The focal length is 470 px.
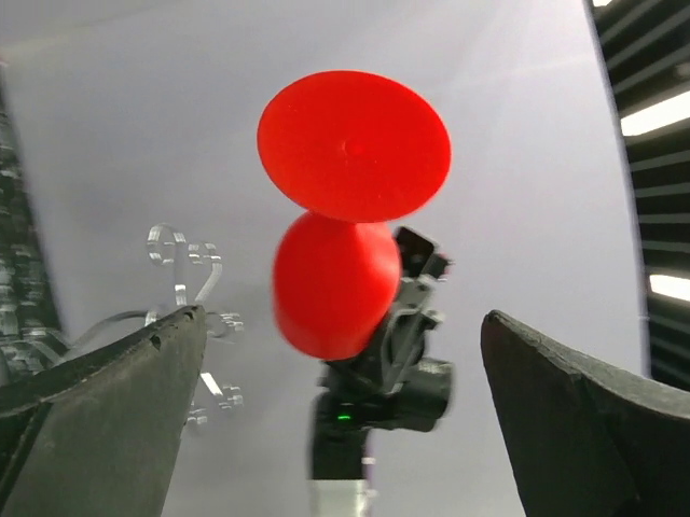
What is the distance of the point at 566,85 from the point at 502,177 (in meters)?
0.167

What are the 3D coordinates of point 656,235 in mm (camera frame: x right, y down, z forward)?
(1748, -130, 2582)

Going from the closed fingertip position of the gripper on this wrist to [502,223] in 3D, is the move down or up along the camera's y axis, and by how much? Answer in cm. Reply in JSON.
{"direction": "up", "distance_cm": 7.4}

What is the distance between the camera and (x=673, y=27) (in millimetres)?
2171

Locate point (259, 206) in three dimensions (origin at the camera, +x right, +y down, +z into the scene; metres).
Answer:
(-0.145, -0.088, 0.792)

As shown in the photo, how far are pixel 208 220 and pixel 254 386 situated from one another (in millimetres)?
301

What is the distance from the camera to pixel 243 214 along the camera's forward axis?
0.796 m

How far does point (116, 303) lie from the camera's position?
2.688ft

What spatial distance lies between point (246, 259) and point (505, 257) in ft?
1.402

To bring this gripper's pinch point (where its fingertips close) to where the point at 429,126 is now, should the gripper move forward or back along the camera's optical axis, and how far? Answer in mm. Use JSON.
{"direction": "forward", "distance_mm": 22}

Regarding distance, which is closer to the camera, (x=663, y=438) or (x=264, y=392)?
(x=663, y=438)

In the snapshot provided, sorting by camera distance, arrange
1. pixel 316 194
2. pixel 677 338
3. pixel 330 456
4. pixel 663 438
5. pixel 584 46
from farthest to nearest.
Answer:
pixel 677 338 > pixel 584 46 > pixel 330 456 > pixel 316 194 > pixel 663 438

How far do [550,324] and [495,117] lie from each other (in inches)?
13.27

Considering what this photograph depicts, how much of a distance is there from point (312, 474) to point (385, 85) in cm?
40.1

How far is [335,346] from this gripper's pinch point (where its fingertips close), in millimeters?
138

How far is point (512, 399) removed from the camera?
0.399 ft

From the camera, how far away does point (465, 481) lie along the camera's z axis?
2.478 ft

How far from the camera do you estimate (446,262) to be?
0.428 m

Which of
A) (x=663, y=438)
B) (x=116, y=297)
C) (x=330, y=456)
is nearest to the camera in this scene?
(x=663, y=438)

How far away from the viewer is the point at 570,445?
89 millimetres

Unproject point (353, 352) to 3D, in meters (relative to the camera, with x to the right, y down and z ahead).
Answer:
(0.005, 0.061, 0.302)

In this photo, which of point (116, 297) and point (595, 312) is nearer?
point (595, 312)

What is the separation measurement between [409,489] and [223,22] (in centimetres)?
83.6

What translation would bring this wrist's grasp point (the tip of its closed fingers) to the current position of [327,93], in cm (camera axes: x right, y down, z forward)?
(-0.5, -8.1, 2.6)

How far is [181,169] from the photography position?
79.6 centimetres

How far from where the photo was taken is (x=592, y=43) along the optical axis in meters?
0.702

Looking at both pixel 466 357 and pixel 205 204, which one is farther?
pixel 205 204
